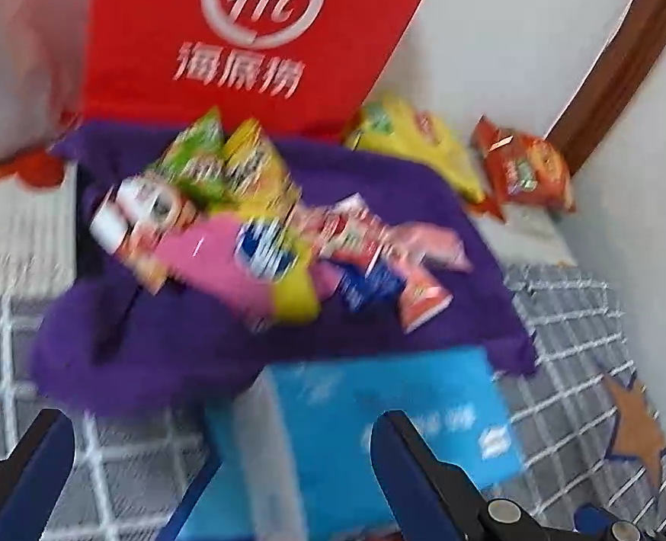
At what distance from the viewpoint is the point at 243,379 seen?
0.228 meters

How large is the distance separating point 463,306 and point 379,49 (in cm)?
21.5

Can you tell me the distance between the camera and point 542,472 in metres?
0.331

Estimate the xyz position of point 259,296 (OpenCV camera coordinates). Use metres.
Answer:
(-0.040, 0.014, 0.252)

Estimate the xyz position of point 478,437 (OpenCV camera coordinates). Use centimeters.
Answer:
(8.5, 9.1, 24.4)

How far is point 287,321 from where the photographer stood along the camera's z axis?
27.8 centimetres

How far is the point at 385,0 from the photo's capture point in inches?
11.87

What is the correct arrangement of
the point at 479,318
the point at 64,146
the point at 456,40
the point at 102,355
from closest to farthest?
the point at 102,355 → the point at 64,146 → the point at 479,318 → the point at 456,40

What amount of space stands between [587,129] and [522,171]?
0.207 meters

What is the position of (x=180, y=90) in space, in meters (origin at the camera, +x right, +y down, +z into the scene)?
(-0.108, -0.136, 0.318)

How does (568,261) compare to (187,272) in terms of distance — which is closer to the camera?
(187,272)

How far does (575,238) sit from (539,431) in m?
0.464

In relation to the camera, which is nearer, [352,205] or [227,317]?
[227,317]

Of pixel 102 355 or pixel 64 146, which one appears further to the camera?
pixel 64 146

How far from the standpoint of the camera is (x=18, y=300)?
0.723ft

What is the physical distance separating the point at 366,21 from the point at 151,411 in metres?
0.301

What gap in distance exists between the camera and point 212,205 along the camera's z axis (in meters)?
0.289

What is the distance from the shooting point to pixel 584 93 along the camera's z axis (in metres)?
0.635

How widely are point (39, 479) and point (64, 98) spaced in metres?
0.346

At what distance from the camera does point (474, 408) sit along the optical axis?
25.5cm

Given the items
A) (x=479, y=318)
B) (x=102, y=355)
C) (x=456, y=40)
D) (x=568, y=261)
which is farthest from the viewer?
(x=568, y=261)

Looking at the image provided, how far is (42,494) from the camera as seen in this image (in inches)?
2.89

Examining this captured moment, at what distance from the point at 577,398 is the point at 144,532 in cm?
39.7
